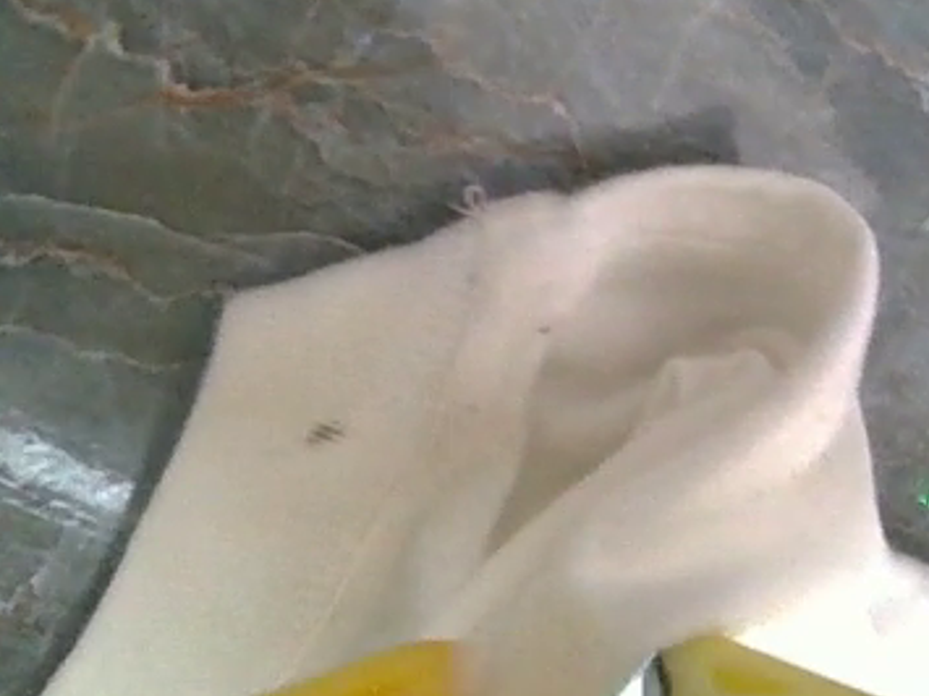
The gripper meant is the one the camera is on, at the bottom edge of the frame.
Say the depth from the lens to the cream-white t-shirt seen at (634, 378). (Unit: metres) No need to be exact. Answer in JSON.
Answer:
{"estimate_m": 0.12}
